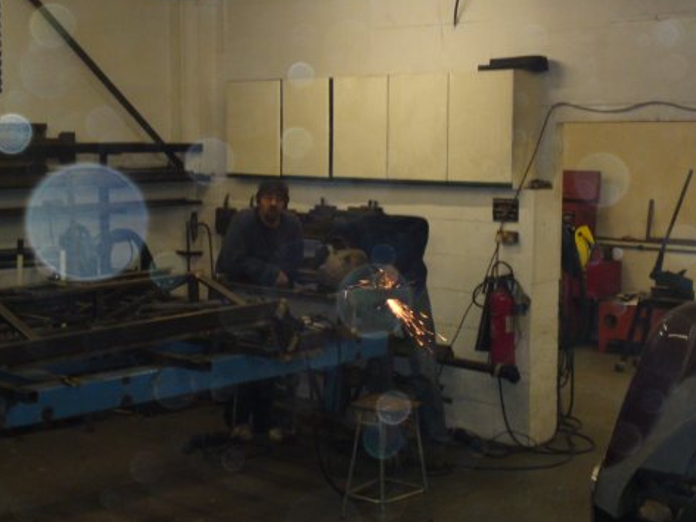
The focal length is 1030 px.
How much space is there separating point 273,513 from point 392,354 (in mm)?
1132

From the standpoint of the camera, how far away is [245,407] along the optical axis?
6.66m

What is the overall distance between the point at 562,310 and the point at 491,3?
2426 millimetres

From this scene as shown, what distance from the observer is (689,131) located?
10059mm

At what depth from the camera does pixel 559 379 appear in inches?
275

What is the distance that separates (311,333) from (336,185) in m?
2.40

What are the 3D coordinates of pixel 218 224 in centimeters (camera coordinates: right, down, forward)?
(-101, -28, 814)

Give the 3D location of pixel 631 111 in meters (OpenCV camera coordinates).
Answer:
(1.69, -0.89, 6.06)

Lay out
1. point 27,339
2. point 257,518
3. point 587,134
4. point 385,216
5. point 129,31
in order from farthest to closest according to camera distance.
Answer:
point 587,134
point 129,31
point 385,216
point 257,518
point 27,339

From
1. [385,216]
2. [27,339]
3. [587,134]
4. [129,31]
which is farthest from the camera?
[587,134]

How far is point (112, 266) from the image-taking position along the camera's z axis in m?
7.88

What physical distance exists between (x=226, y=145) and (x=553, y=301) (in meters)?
3.00

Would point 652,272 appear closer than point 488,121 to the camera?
No

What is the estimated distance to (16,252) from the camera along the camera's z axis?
7.10 metres

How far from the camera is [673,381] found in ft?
11.3

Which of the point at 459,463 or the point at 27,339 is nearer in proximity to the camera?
the point at 27,339

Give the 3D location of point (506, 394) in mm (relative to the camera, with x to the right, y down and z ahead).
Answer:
(1023, 862, 6598)

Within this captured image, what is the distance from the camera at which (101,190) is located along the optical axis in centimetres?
788

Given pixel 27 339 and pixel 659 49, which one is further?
pixel 659 49

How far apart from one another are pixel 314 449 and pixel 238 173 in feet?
8.05

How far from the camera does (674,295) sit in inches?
342

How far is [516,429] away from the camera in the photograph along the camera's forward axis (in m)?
6.57

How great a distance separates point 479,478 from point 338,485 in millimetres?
846
